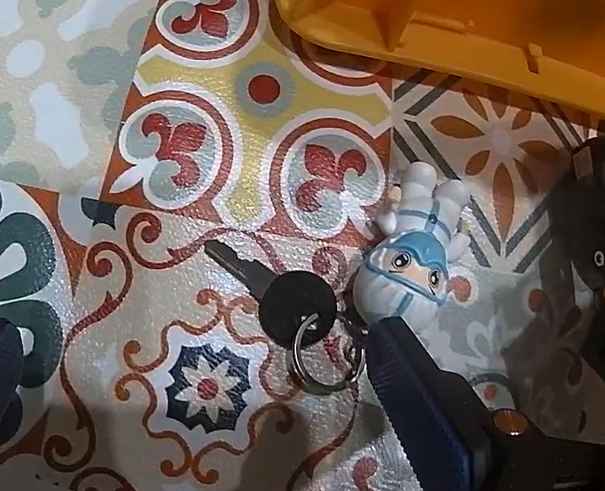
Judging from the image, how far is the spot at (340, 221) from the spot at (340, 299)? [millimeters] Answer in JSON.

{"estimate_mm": 25}

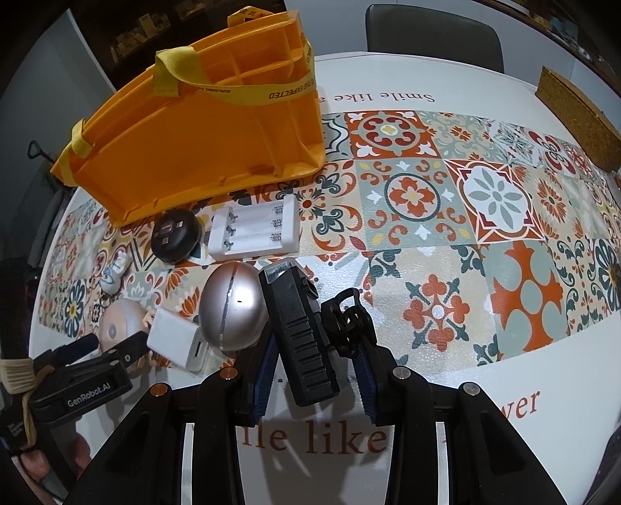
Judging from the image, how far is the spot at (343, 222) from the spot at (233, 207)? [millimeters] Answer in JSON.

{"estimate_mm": 109}

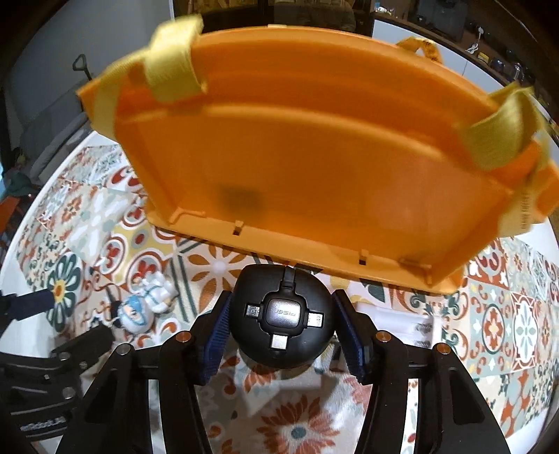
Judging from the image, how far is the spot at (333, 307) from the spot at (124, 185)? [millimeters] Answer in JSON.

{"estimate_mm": 276}

